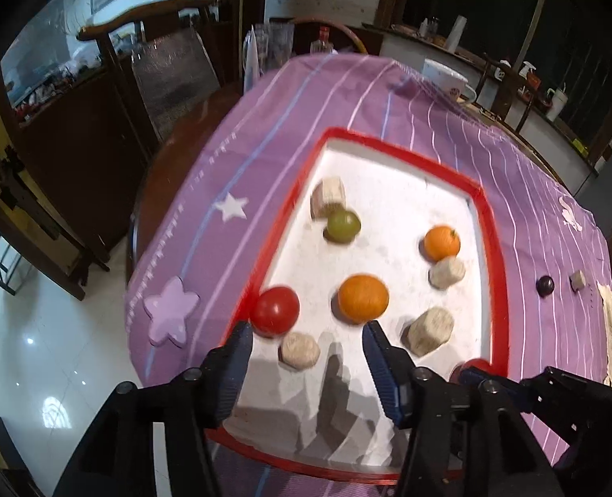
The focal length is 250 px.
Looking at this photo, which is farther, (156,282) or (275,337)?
(156,282)

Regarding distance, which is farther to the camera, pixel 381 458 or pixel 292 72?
pixel 292 72

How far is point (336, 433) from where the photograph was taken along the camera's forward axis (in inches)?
4.95

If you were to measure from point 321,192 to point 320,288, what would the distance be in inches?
3.12

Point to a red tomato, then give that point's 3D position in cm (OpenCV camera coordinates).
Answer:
(276, 311), at (-1.8, 3.7, 14.3)

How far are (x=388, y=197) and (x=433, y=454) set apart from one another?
0.231 metres

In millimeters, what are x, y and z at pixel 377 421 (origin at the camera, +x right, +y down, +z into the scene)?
(48, 116, 131)

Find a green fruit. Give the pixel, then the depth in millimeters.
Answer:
[342, 226], 190 millimeters

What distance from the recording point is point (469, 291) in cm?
19.1

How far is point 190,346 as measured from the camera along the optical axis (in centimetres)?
15.9

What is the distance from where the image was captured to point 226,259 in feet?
0.619

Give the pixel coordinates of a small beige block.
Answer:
[578,281]

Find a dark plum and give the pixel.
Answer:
[545, 285]

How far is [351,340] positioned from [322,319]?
2.6 centimetres

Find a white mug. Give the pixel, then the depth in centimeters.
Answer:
[449, 81], 33.7 centimeters

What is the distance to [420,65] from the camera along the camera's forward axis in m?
1.088

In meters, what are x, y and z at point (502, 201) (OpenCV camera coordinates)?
(0.290, -0.074, 0.274)

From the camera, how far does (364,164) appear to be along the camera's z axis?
0.863 feet

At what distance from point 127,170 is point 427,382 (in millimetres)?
1140

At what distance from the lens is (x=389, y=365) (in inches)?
3.20

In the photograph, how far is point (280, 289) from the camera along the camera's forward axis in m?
0.153

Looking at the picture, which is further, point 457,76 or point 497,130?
point 497,130
